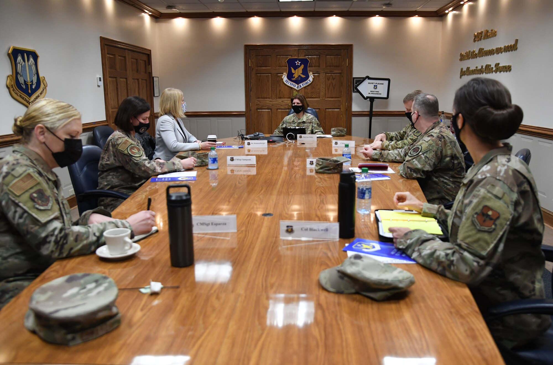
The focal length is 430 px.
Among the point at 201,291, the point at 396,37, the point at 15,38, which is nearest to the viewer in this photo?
the point at 201,291

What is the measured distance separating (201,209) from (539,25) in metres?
4.49

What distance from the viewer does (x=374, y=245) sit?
1.63m

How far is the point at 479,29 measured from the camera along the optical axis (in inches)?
247

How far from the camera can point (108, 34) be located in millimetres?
6246

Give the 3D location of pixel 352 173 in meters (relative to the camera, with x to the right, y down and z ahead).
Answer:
(0.28, -0.03, 1.60)

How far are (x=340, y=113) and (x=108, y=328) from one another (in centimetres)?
770

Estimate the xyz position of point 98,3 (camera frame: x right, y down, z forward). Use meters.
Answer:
(-2.42, -2.43, 5.90)

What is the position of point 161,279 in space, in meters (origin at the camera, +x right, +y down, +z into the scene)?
(-0.36, 0.30, 1.36)

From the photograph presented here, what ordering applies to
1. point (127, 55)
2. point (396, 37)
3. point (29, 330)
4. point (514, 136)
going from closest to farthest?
point (29, 330) < point (514, 136) < point (127, 55) < point (396, 37)

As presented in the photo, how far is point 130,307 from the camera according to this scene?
119 cm

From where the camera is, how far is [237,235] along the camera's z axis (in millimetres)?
1781

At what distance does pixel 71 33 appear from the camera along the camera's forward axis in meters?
5.26

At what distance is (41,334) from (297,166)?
2.49 m

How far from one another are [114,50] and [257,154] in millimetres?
3665

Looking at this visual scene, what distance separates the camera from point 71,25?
527cm

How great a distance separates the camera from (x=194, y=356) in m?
0.99

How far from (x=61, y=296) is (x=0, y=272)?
669 millimetres

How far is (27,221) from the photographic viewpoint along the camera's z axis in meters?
1.45

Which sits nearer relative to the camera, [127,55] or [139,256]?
[139,256]

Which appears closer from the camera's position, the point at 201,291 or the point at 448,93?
the point at 201,291

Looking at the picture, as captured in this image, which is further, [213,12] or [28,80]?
[213,12]

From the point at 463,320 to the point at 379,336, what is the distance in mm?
246
